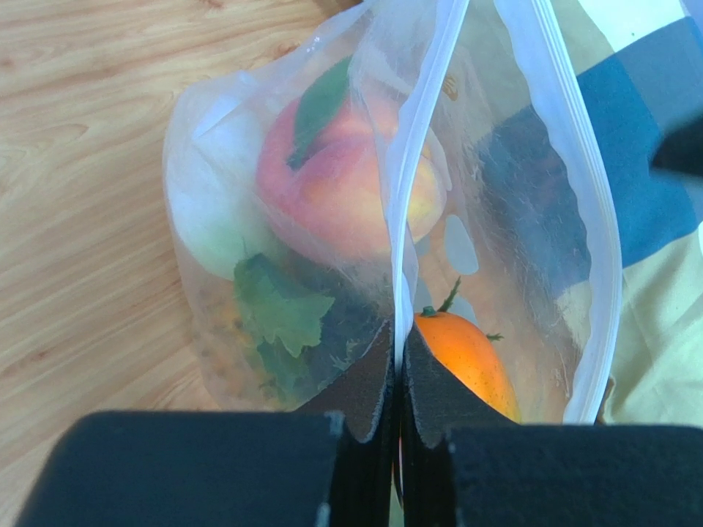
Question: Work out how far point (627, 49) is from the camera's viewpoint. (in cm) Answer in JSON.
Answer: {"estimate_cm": 36.8}

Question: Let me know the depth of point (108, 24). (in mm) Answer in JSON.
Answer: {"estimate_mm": 347}

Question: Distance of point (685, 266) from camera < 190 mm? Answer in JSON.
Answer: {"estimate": false}

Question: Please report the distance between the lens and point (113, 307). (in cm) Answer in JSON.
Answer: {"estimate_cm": 30.8}

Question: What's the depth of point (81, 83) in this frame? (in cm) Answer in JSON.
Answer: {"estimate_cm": 33.1}

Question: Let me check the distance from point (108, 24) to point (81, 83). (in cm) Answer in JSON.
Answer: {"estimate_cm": 5.1}

